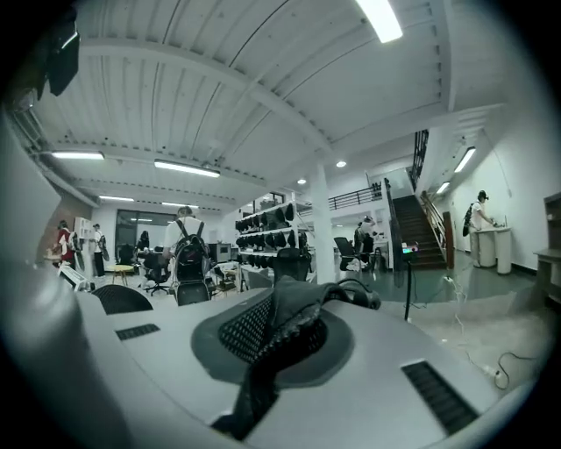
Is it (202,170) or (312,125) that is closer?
(312,125)

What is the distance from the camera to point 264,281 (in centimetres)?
176.6

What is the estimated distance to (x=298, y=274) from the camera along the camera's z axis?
1673 millimetres

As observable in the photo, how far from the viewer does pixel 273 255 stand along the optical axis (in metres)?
2.39

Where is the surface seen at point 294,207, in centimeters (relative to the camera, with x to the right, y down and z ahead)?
(21.4, -24.5, 202.4)

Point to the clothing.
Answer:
(297,302)

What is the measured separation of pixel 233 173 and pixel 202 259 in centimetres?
230.8

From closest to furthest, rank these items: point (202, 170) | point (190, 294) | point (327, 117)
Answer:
point (190, 294)
point (327, 117)
point (202, 170)

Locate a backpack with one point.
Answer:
(188, 254)

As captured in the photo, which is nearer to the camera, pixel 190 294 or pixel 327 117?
pixel 190 294

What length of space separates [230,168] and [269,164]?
2.999ft

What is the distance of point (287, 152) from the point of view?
2393 millimetres

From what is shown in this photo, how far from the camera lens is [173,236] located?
3.734ft

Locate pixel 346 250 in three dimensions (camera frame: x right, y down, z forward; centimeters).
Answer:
(122.6, 50.0, 227.1)

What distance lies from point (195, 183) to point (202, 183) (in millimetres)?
184

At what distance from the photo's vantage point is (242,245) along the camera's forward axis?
323.0 cm

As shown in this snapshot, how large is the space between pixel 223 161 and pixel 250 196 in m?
1.73

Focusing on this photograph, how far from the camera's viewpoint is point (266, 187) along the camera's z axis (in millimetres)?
3464

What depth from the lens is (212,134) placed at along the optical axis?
5.729ft
